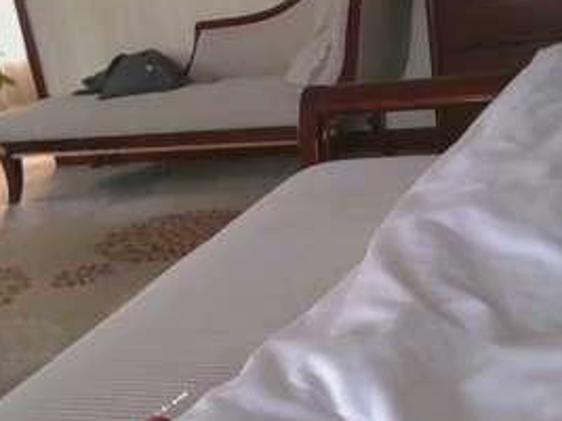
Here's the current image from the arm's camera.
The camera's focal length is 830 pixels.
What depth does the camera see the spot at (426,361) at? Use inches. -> approximately 17.6 in
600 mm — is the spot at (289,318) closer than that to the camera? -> no
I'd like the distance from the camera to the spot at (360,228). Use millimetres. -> approximately 1297 mm
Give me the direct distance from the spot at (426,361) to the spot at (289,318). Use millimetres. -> approximately 550 mm
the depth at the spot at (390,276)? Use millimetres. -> approximately 563 mm
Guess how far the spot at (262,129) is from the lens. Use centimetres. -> approximately 326.3 cm
